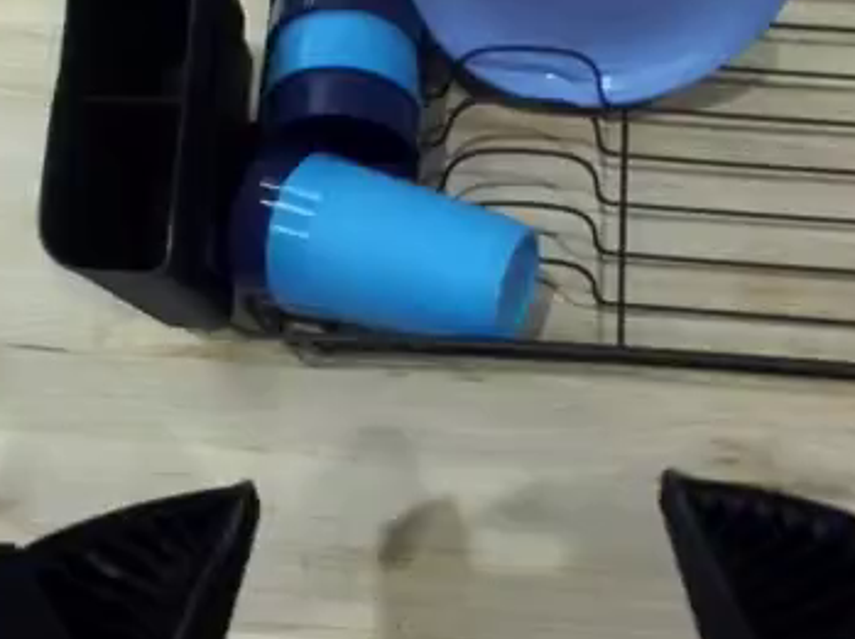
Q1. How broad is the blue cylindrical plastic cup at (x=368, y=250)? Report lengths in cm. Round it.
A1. About 6 cm across.

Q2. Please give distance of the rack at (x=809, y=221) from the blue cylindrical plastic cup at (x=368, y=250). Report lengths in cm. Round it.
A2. approx 25 cm

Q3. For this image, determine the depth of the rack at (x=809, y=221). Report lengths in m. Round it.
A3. About 0.47 m.

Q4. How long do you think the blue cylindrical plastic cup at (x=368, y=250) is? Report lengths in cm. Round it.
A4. Roughly 13 cm at its longest.

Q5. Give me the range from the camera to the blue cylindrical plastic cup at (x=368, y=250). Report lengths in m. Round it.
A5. About 0.37 m.

